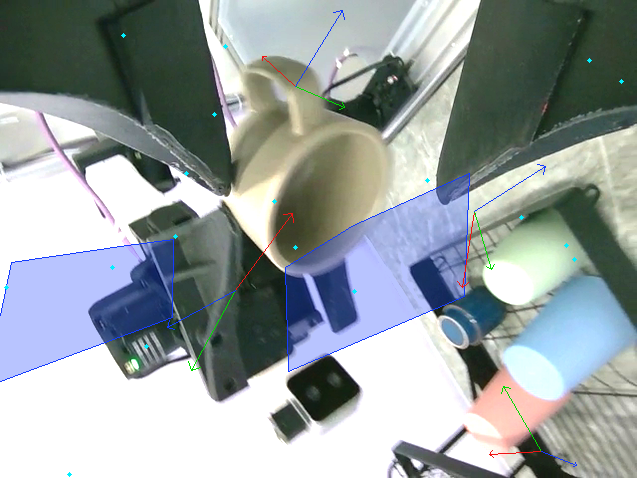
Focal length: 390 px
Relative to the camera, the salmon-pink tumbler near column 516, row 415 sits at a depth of 19 inches.
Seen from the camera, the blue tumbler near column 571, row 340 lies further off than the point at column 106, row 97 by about 12 inches.
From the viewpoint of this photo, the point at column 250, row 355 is 9 inches away.
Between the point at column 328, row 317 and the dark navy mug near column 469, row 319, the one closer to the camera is the point at column 328, row 317.
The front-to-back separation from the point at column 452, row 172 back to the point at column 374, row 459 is 24 inches.
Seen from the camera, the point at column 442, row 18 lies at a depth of 18 inches.
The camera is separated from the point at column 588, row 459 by 23 inches.
